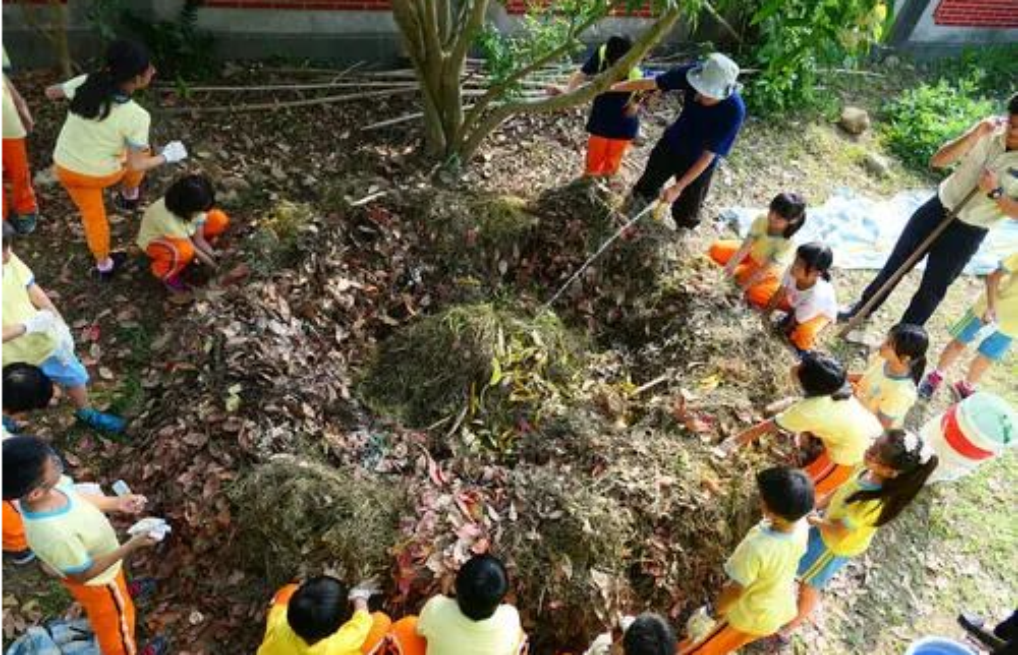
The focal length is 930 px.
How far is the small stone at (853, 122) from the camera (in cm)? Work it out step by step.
Opposite edges: (836, 121), (870, 121)
Real size: about 32.9 cm
Size in pixels = 870 - 836 = 34 px
Distance from the camera = focal length * real size / size in pixels = 930 * 32.9 / 34 = 899.9 cm
